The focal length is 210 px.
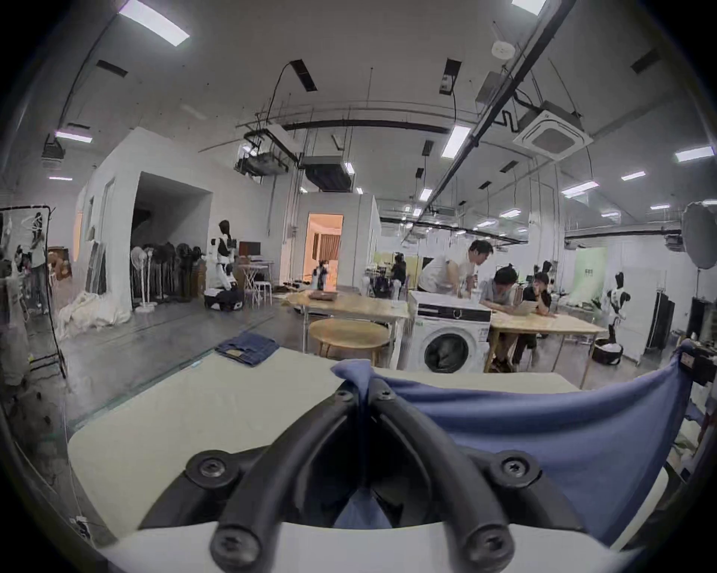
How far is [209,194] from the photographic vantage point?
148.88 inches

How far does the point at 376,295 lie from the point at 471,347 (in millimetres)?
1659

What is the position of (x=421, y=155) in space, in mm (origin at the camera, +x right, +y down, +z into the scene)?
(2364, -4969, 6842)

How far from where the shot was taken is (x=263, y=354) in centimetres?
94.3

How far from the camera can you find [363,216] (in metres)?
6.278

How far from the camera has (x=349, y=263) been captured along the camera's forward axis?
21.299 feet

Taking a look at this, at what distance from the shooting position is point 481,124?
2.650m

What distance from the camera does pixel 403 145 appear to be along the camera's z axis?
6343 mm

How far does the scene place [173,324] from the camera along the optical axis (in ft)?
7.526

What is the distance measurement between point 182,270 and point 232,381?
425.1 centimetres

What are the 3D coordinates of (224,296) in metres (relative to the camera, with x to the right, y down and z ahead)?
(-2.229, 0.161, 3.092)

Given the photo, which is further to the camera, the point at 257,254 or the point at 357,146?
the point at 357,146

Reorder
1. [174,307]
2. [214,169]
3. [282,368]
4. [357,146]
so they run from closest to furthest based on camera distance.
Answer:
[282,368]
[174,307]
[214,169]
[357,146]

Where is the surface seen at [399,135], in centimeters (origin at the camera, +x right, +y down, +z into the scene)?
(134.3, -498.9, 575.8)

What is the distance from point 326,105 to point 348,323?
229.66 inches

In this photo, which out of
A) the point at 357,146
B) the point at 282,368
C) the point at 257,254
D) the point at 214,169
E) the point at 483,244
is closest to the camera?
the point at 282,368

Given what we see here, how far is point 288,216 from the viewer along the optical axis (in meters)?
5.941

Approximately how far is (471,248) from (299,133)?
598.9 cm

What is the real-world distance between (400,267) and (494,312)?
465.2cm

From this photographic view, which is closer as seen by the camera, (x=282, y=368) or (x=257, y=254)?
(x=282, y=368)

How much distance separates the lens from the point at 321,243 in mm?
6691

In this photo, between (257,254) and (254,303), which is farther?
(257,254)

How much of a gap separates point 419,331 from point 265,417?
116.0 cm
